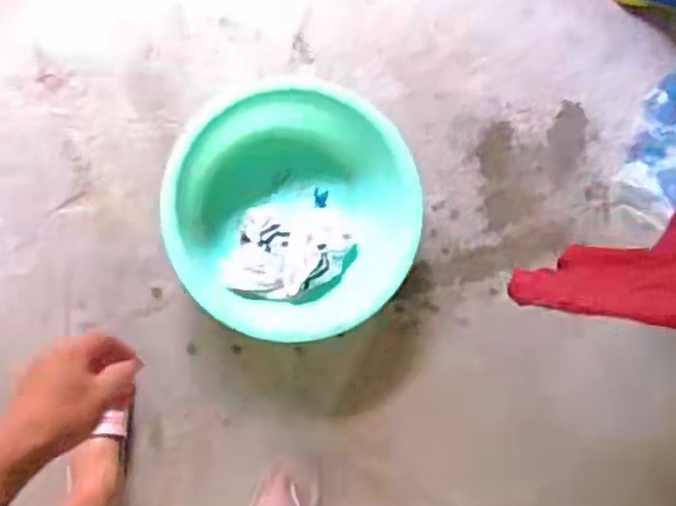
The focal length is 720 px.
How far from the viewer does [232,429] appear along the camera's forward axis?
113.3 centimetres

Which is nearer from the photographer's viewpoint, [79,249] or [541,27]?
[79,249]

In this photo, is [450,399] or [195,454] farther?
[450,399]

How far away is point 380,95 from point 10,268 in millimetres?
645

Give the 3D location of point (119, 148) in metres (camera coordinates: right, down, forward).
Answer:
(-0.340, -0.163, 1.098)

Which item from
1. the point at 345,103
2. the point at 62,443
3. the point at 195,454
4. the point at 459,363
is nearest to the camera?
the point at 62,443

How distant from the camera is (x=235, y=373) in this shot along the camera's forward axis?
1.138 metres

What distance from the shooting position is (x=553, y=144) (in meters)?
1.263

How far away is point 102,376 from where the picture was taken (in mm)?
486

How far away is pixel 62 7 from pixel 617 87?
0.947 metres

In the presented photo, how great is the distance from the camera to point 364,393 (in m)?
1.186

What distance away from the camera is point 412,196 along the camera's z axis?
41.54 inches

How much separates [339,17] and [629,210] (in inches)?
23.36

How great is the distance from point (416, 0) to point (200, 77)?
15.31 inches

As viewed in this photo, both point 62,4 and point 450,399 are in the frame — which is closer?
point 62,4

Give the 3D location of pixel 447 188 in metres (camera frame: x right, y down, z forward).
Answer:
(0.180, -0.108, 1.205)

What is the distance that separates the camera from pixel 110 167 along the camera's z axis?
1.095m

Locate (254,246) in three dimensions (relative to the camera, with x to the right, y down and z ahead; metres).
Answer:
(-0.131, -0.010, 1.114)

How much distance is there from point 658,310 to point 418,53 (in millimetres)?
693

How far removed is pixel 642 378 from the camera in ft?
4.252

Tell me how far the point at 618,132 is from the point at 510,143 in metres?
0.201

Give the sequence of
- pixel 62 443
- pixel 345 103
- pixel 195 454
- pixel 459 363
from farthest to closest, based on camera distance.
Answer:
pixel 459 363 → pixel 195 454 → pixel 345 103 → pixel 62 443

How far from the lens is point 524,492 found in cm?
129.0
